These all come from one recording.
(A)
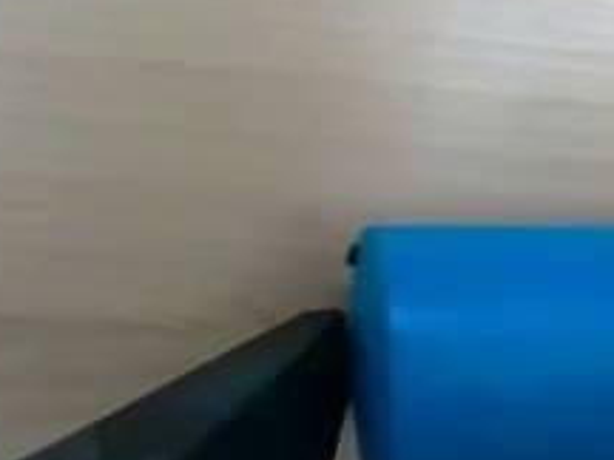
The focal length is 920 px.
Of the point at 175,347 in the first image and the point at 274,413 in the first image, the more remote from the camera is the point at 175,347 in the first image.
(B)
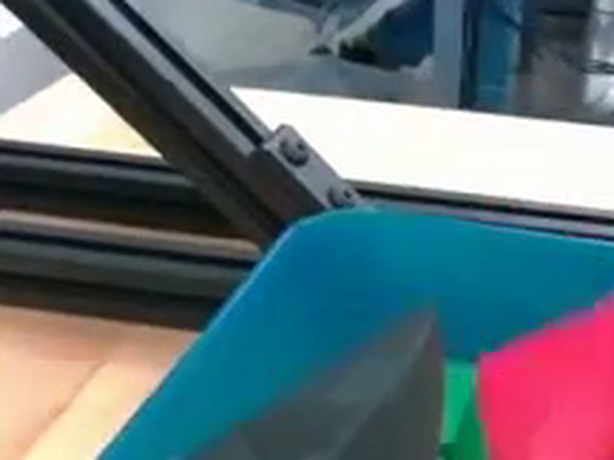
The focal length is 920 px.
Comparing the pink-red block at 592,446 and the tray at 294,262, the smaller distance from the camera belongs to the pink-red block.
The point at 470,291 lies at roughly 22.5 centimetres from the camera.
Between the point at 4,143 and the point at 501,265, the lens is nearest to the point at 501,265.
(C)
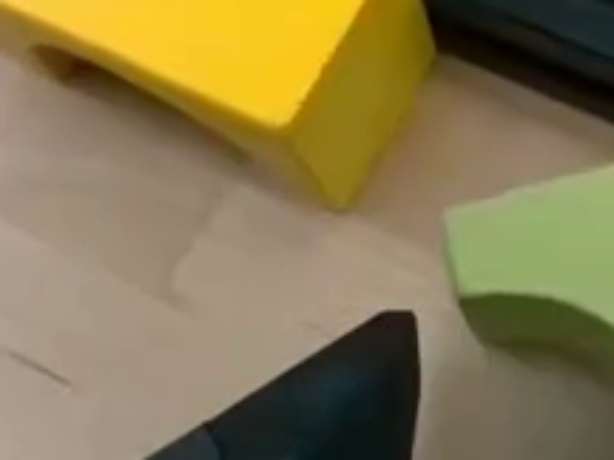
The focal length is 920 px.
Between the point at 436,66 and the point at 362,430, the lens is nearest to the point at 362,430.
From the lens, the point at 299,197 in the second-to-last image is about 26.6 centimetres away.
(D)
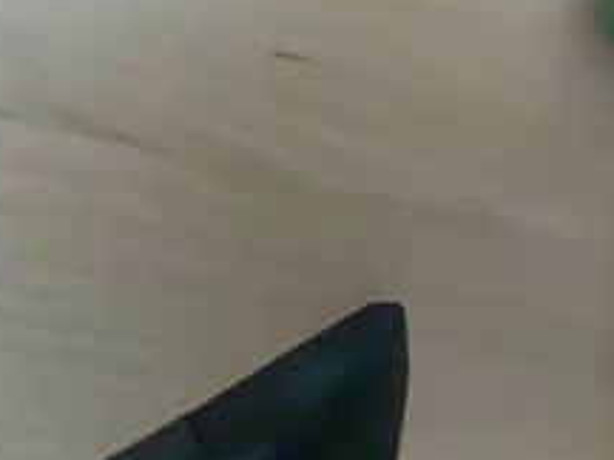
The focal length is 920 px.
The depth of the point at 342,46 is 10.6 centimetres.
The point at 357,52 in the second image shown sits 199.9 centimetres from the camera.
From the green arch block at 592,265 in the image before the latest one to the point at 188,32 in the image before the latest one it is 5.7 centimetres.
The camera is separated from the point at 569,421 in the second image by 15.0 centimetres.
